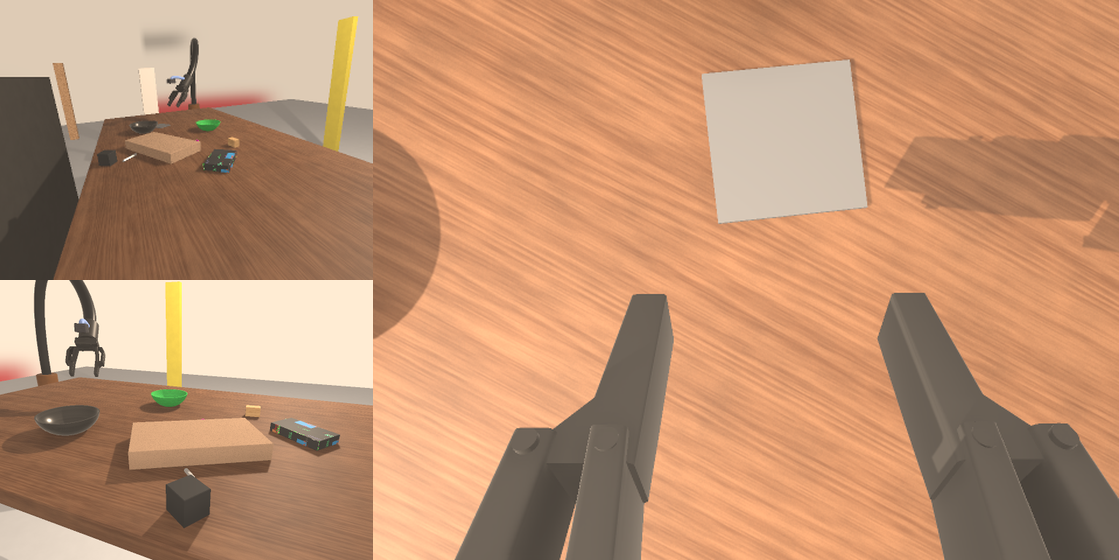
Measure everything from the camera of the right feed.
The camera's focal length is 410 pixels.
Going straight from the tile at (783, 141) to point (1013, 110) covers 124 mm.
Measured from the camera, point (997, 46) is 219 mm away.
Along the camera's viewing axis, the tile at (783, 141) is 211 mm out.
